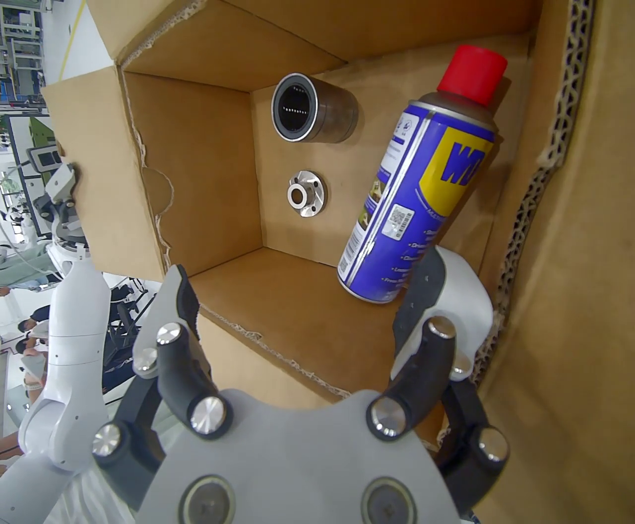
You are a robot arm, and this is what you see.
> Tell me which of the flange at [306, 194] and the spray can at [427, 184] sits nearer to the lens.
the spray can
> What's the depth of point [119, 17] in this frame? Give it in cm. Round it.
approx. 14 centimeters
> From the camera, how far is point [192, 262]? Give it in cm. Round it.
approx. 25 centimeters
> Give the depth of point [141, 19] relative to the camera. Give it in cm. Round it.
approx. 13 centimeters
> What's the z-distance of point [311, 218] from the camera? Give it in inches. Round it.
approx. 10 inches
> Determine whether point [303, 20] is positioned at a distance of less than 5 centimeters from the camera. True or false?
false
